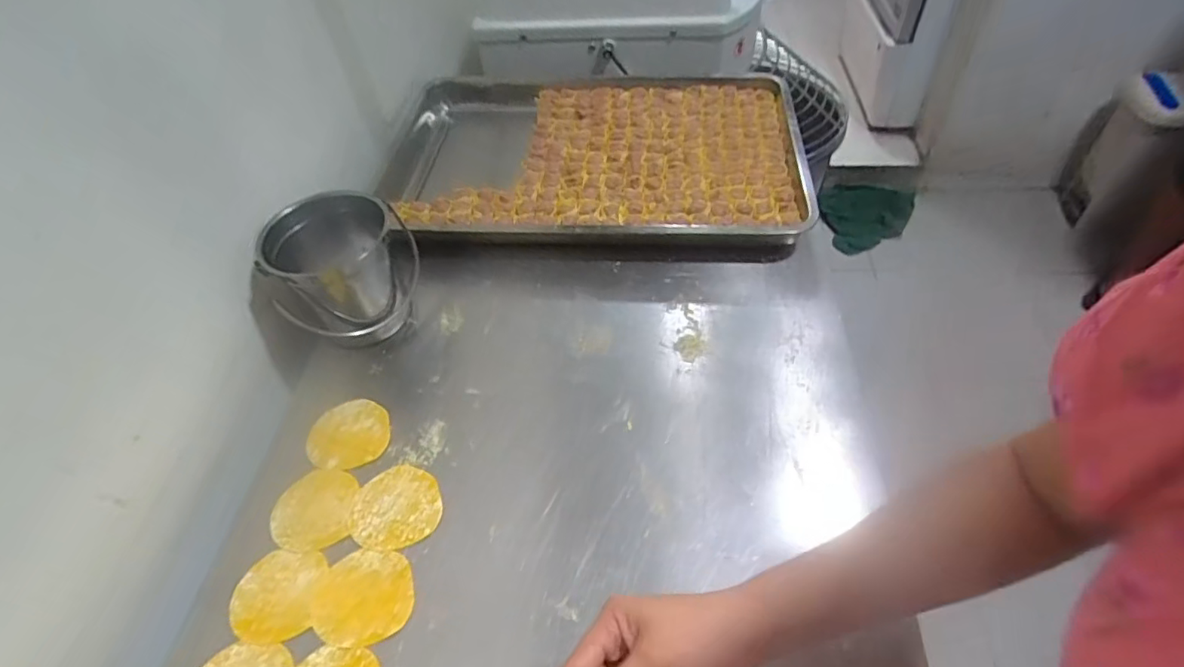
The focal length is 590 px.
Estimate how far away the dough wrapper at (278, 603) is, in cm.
50.8
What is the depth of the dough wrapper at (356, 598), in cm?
50.2
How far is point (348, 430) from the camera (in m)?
0.607
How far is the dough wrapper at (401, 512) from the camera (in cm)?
55.1
